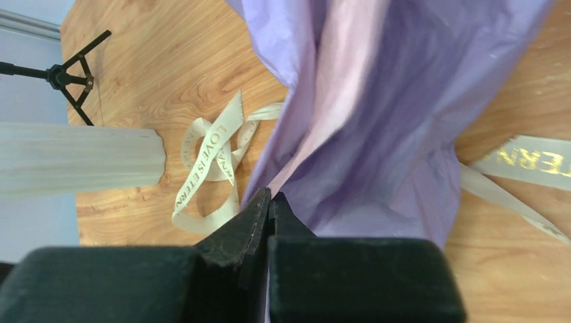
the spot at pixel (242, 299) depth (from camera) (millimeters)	58
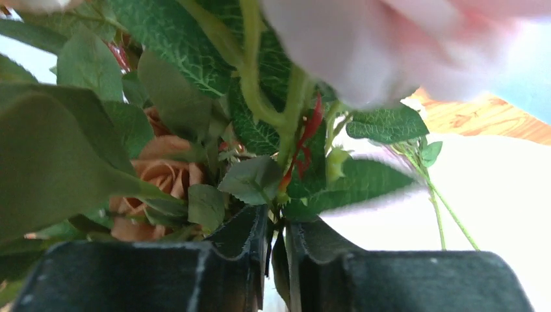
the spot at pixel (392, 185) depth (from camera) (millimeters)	97
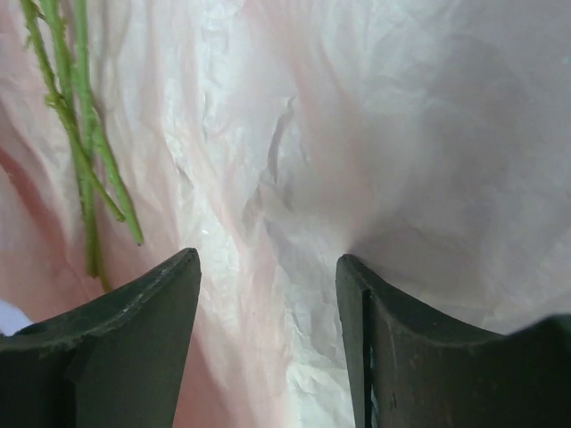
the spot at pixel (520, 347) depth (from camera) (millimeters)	38
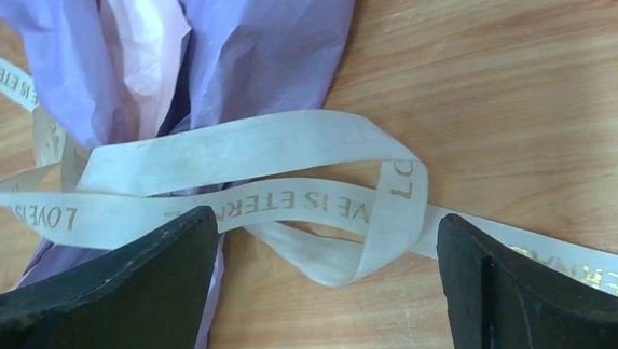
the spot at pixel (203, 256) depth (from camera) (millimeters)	139
